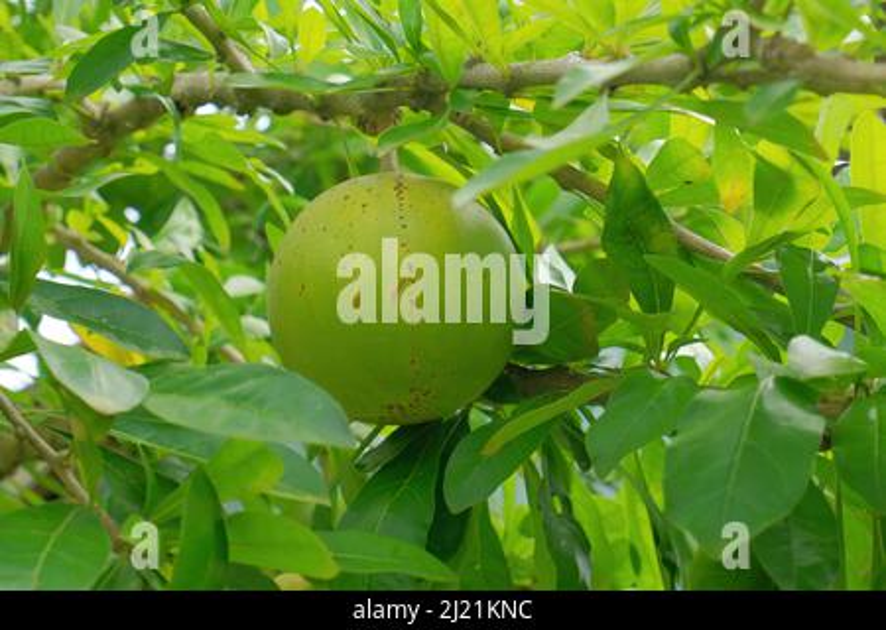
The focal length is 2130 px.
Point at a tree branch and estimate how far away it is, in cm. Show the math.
Position in the image: (601, 195)
Opposite edges: (451, 117), (778, 286)
Size in the image = √((778 − 451)² + (286 − 117)²) = 368 px
Physical size ≈ 21.1 cm
Depth = focal length × physical size ÷ size in the image = 2130 × 21.1 ÷ 368 = 122.1 cm
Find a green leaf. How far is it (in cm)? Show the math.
Position in the image: (211, 445)
Opposite edges: (115, 420), (323, 485)
Size in the image = √((323 − 115)² + (485 − 420)²) = 218 px
Physical size ≈ 10.8 cm
Depth = focal length × physical size ÷ size in the image = 2130 × 10.8 ÷ 218 = 105.5 cm
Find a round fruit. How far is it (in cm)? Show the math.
Position in the image: (379, 345)
Opposite edges: (345, 182), (428, 420)
Size in the image = √((428 − 345)² + (420 − 182)²) = 252 px
Physical size ≈ 13.6 cm
Depth = focal length × physical size ÷ size in the image = 2130 × 13.6 ÷ 252 = 115.0 cm
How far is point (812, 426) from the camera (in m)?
0.99
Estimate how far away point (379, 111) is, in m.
1.23
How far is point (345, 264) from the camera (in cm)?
114.2
